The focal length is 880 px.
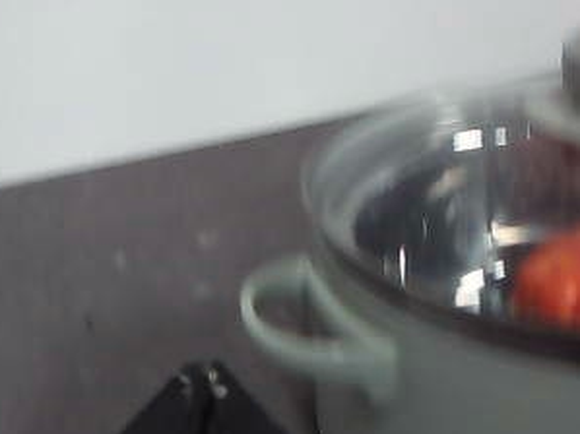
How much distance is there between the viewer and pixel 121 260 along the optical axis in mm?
633

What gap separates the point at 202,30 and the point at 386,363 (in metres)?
0.560

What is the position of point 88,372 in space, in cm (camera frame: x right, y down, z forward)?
(-11.9, 9.2, 51.0)

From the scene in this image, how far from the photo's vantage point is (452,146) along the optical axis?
1.382 ft

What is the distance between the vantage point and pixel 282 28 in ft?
2.706

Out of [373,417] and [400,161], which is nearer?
[373,417]

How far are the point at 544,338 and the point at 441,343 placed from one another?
0.109ft

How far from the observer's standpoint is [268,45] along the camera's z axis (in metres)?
0.827

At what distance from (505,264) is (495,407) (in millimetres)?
173

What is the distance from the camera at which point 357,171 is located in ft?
1.269

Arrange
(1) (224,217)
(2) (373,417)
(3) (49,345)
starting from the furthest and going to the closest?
(1) (224,217)
(3) (49,345)
(2) (373,417)

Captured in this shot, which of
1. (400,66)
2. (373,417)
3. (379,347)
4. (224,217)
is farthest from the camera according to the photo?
(400,66)

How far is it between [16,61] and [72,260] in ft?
0.722

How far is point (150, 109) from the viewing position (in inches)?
32.05

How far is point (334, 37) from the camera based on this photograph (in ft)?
2.773

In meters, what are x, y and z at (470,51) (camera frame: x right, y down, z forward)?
(0.178, -0.165, 0.898)

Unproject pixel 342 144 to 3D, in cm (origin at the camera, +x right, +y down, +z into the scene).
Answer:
(2.3, -3.2, 39.3)

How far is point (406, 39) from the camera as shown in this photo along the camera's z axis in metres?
0.871

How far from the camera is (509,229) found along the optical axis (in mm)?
437

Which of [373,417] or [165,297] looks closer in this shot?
[373,417]

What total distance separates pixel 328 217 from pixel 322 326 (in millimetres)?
43

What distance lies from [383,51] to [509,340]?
0.634m

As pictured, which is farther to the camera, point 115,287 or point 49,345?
point 115,287
